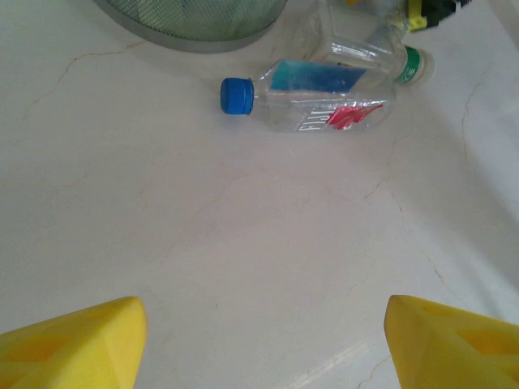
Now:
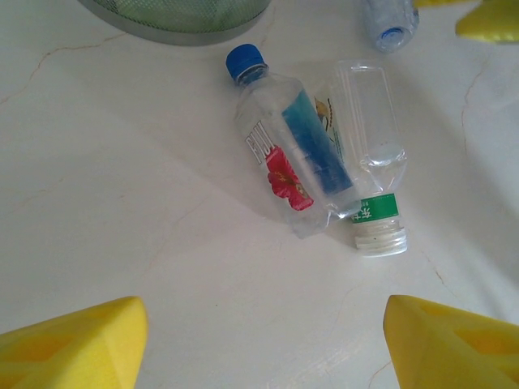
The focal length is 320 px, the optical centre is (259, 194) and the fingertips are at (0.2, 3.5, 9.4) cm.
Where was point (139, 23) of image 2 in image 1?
[159, 31]
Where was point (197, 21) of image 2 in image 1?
[213, 30]
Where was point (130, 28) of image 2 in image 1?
[151, 36]
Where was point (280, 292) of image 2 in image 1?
[288, 286]
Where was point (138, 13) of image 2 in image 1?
[159, 22]
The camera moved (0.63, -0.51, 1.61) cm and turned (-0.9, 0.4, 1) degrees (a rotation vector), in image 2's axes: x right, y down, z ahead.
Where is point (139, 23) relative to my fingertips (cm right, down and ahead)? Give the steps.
Same point in image 1: (159, 31)
Lens distortion: small
Corrected for the turn = (159, 31) rotated by (0.9, -0.4, -1) degrees = (153, 26)
Disparity in x = 153 - 139 = 14 px
Pixels from centre = 153 - 259 = -106 px
Depth = (focal length · move right - pixels from centre · move ahead) / disparity = (320 · 0.63 - (-106) · 1.61) / 14 = (201.6 - (-170.66)) / 14 = 372.26 / 14 = 26.6 cm
Right of the camera ≈ -10.2 cm
Down from the camera ≈ -14.4 cm
From the fingertips = (right, down, depth) - fingertips = (-10.2, -14.4, 26.6) - (0.2, 3.5, 9.4) = (-10.4, -17.9, 17.2) cm
Would the fingertips close on that exact spot? no
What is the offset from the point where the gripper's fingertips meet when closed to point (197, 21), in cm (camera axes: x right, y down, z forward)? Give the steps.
Same point in image 1: (213, 30)
Lens distortion: small, but the point shifts too little to triangulate reliably
Depth ≈ 26.4 cm
Right of the camera ≈ -5.2 cm
Down from the camera ≈ -14.4 cm
From the fingertips = (right, down, depth) - fingertips = (-5.2, -14.4, 26.4) - (0.2, 3.5, 9.4) = (-5.4, -17.9, 17.0) cm
Would the fingertips close on that exact spot? no
